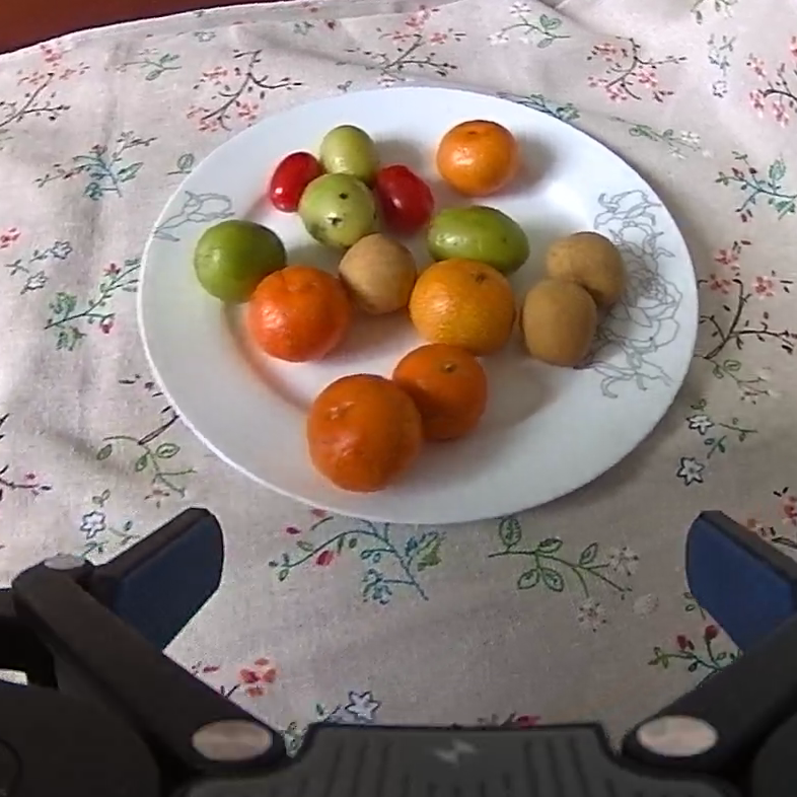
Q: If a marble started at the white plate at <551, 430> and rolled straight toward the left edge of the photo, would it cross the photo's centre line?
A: yes
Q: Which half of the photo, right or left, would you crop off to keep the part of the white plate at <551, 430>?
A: left
